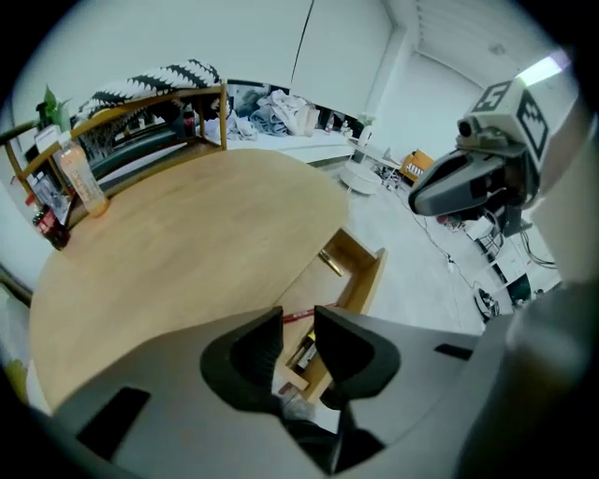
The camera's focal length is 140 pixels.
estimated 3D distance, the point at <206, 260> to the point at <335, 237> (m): 0.332
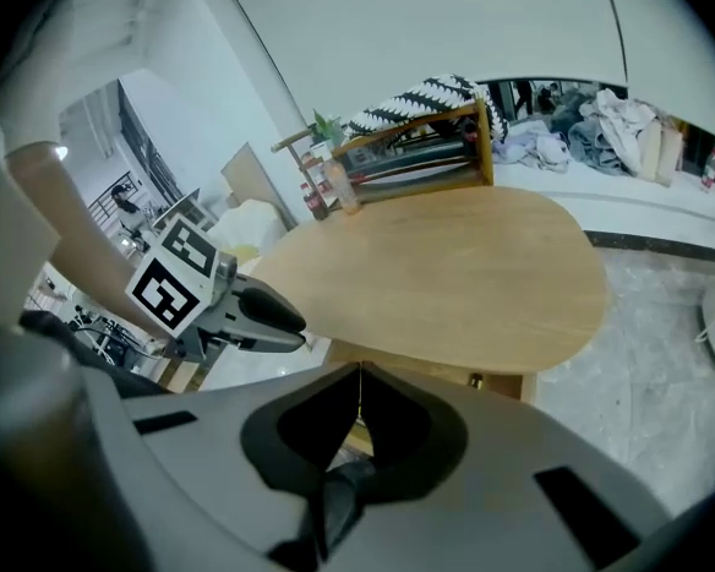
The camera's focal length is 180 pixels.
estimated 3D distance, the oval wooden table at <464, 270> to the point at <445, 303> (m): 0.077
